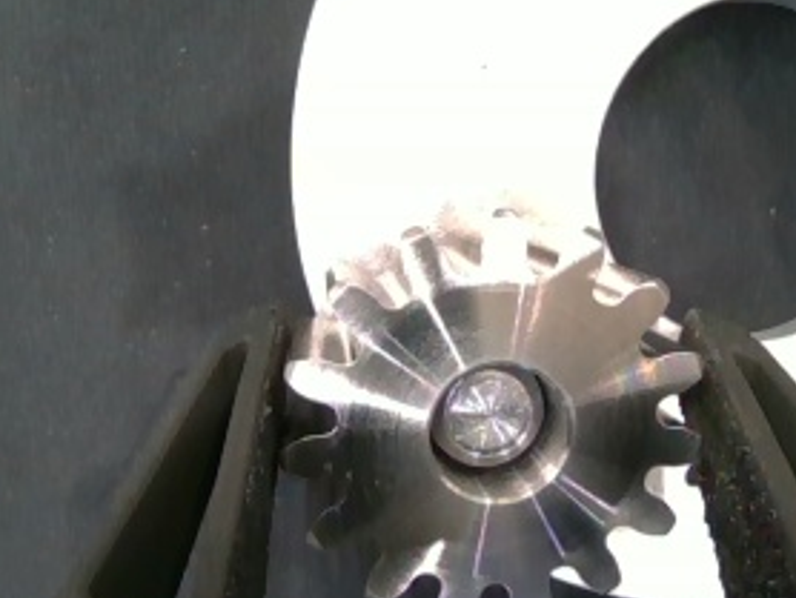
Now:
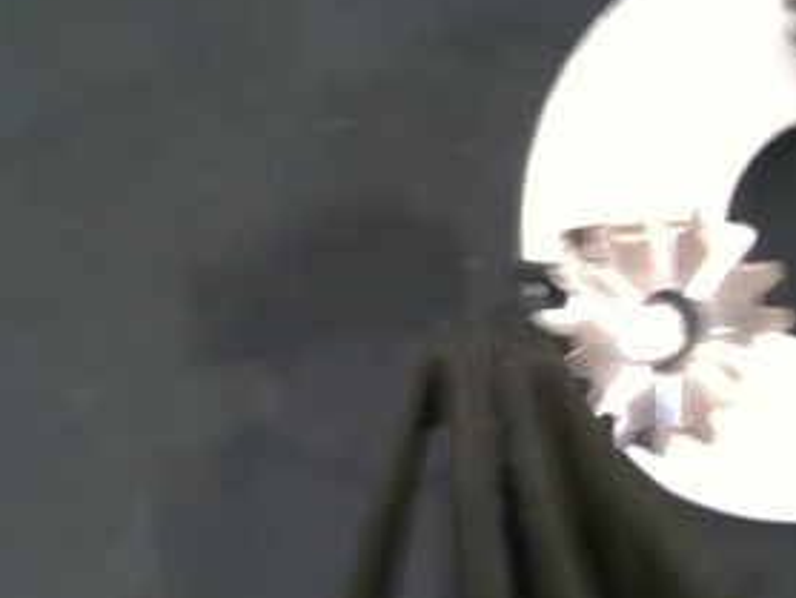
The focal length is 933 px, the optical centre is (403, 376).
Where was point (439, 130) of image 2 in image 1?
[92, 12]
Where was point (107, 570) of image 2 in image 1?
out of view
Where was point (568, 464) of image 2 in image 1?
on the gripper
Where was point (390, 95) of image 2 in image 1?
out of view
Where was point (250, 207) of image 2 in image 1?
out of view
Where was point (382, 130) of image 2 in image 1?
out of view
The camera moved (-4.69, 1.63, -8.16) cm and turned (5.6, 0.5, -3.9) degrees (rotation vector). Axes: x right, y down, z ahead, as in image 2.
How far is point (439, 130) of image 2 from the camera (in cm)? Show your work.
Same point in image 1: (92, 12)
Lens distortion: small
Corrected for the turn = (92, 12) rotated by (-5.6, -0.5, 3.9) degrees = (115, 93)
Parallax in x = 115 - 439 = -324 px
Pixels from centre = 115 - 403 = -288 px
Depth = (focal length * move right - pixels from centre * move ahead) / parallax = (933 * (-4.69) - (-288) * (-8.16)) / (-324) = (-4375.77 - 2350.08) / (-324) = -6725.85 / (-324) = 20.8 cm
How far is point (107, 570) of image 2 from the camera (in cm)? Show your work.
Same point in image 1: out of view, so can't triangulate
Estimated depth ~ 21.1 cm
